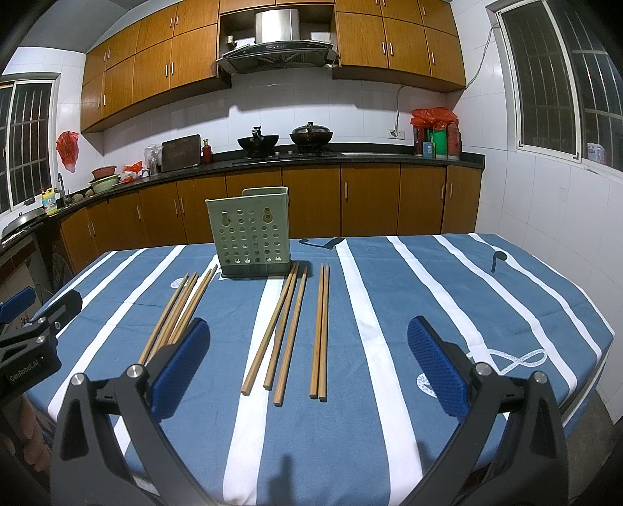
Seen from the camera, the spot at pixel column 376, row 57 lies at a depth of four feet.
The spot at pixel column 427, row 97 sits six feet from the camera.
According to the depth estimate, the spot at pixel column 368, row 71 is five feet from the camera.
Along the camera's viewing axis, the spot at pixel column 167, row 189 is five feet out.
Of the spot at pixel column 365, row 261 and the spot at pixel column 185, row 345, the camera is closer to the spot at pixel column 185, row 345.
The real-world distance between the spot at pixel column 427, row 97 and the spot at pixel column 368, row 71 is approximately two feet.
